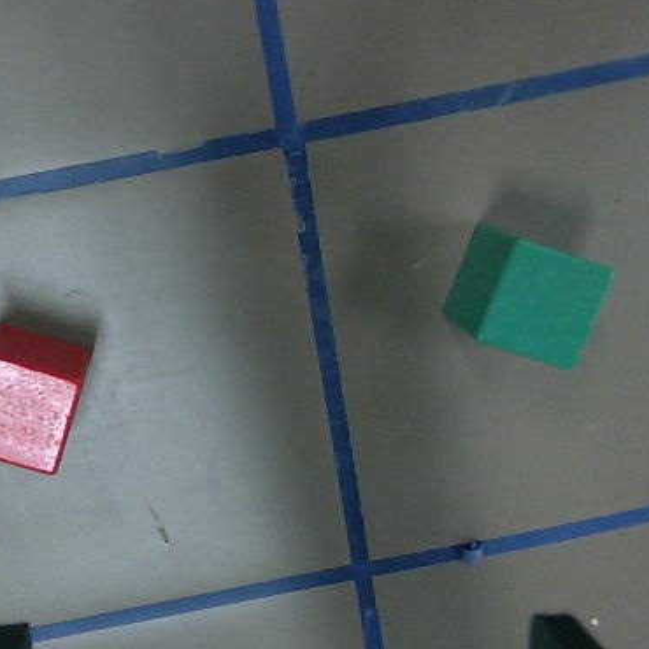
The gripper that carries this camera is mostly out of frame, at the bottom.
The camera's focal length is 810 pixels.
Is the red block to the gripper's left or to its right? left
Guess how far the red block is from the lens. 35.6 centimetres
